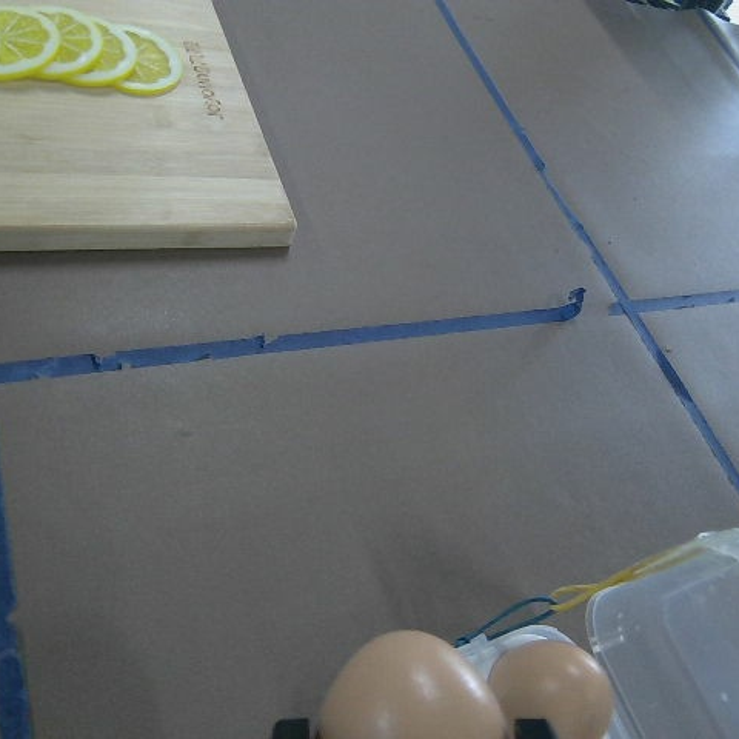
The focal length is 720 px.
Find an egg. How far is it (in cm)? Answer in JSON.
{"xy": [408, 685], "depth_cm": 16.3}
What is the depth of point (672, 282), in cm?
53.2
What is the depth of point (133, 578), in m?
0.28
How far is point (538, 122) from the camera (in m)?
0.59
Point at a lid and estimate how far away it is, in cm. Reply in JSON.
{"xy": [728, 642], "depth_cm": 25.3}
